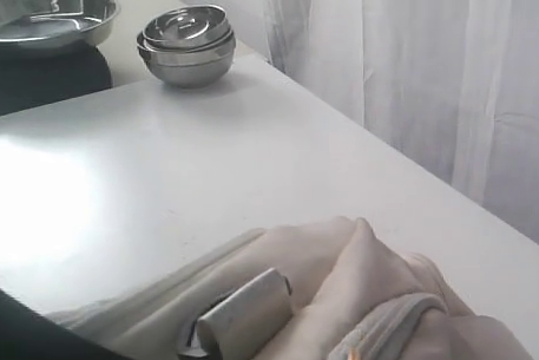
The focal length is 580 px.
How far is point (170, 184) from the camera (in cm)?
69.4
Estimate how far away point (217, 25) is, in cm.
87.4
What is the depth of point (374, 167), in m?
0.715
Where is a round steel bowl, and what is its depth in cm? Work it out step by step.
Pixel: (191, 26)
Edges: (145, 27), (230, 27)
Size in pixels = 230 - 145 = 85 px
Actual size ~ 13.4 cm
Depth = focal length * actual size / size in pixels = 580 * 13.4 / 85 = 91.4 cm
